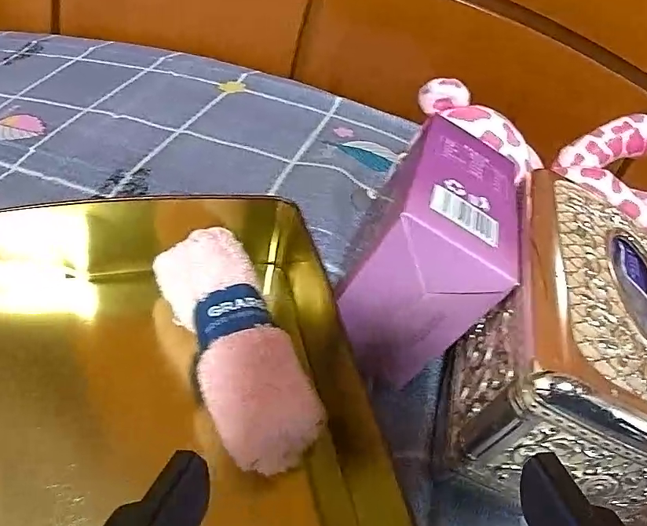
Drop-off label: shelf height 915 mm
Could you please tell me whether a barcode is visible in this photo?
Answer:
Yes, there is one.
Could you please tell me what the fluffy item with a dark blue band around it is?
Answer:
It appears to be a rolled-up pink towel or cloth.
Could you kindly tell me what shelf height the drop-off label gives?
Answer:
915 mm
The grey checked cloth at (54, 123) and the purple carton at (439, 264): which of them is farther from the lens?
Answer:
It's the grey checked cloth.
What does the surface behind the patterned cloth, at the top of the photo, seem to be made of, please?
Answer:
Wood, by the look of it.
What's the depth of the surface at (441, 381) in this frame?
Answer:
The camera is 248 mm from the surface at (441, 381).
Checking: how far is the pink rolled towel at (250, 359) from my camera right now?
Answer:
Depth: 194 mm.
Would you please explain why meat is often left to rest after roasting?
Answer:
Resting lets the juices settle back through the meat, so it stays moister when it is carved.
